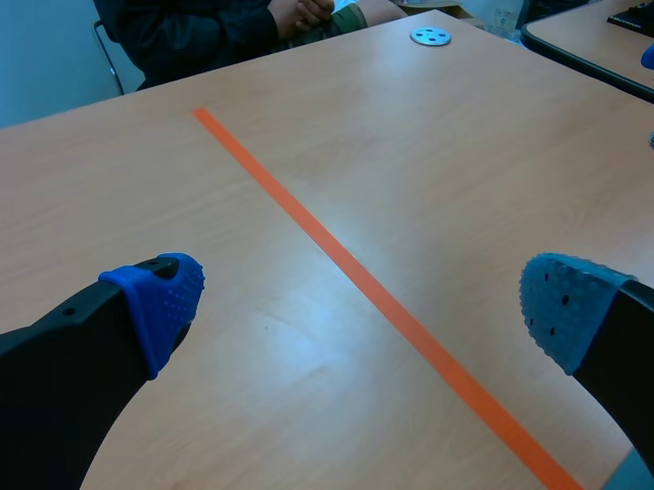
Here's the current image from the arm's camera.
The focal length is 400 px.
> If you stretched a string from the spot at (x=523, y=103) straight to the spot at (x=368, y=246), how long would it be?
A) 373.3 centimetres
B) 37.7 centimetres
C) 81.0 centimetres
D) 173.9 centimetres
B
> Report the depth difference of the spot at (x=353, y=40) with respect to the spot at (x=368, y=246).
A) 29.8 centimetres
B) 59.5 centimetres
A
> Could you estimate how far the spot at (x=211, y=310) is from the camera?
A) 16.0 centimetres
B) 76.6 centimetres
C) 35.0 centimetres
D) 167.4 centimetres
C
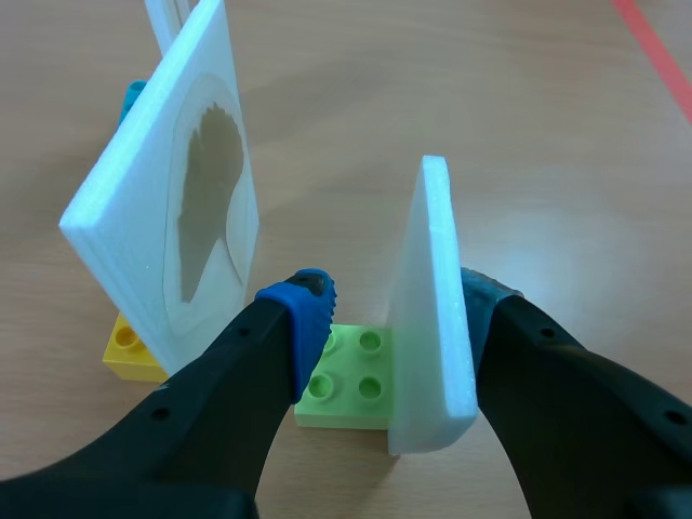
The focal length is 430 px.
> If you stretched a string from the spot at (x=142, y=287) straight to the spot at (x=146, y=470), how long would it be?
A) 1.1 centimetres
B) 1.9 centimetres
C) 3.3 centimetres
D) 5.8 centimetres
C
> Report the depth difference of the spot at (x=371, y=91) with respect to the spot at (x=457, y=386).
A) 18.2 centimetres
B) 10.0 centimetres
A
> Could you estimate how far the spot at (x=146, y=470) is from the camera?
A) 6.3 centimetres
B) 3.9 centimetres
A
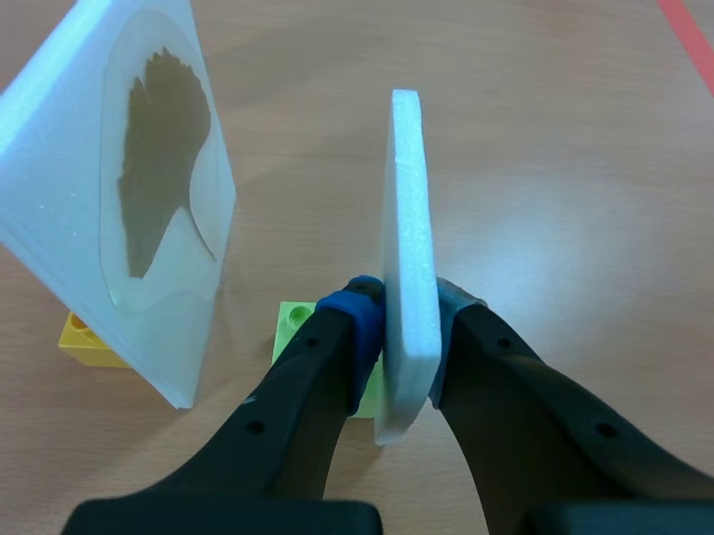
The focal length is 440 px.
> If you stretched a string from the spot at (x=557, y=30) straight to the spot at (x=307, y=55), how long would it be?
A) 15.3 centimetres
B) 7.3 centimetres
C) 3.5 centimetres
A
> Report the depth difference of the spot at (x=557, y=30) with respect to the spot at (x=203, y=249).
A) 25.1 centimetres
B) 12.2 centimetres
B
> Could you estimate how far the spot at (x=45, y=83) is from the camera?
A) 9.0 centimetres
B) 6.4 centimetres
C) 12.7 centimetres
B
